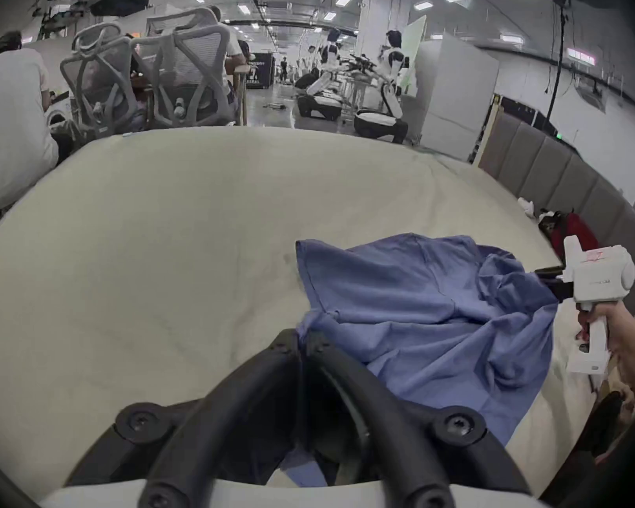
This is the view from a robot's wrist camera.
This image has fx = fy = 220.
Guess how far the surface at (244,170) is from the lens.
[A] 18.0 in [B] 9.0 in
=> A
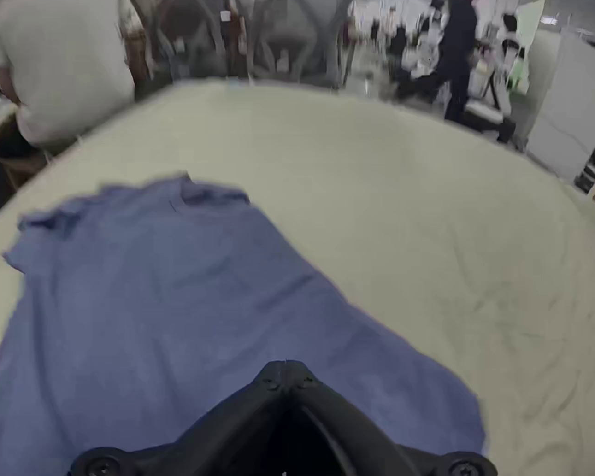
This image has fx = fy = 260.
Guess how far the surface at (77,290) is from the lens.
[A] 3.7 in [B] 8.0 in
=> B
